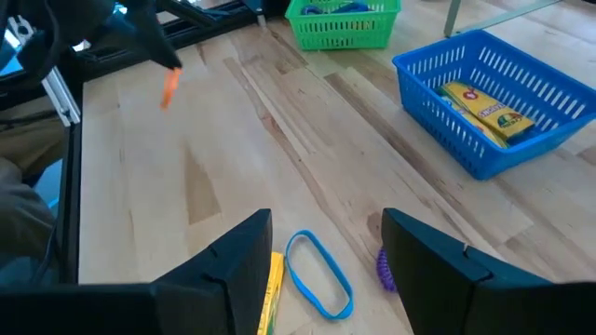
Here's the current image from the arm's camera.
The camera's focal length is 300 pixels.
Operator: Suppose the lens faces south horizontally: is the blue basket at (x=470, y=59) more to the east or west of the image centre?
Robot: west
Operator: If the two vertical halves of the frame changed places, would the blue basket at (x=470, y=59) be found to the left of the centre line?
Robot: yes
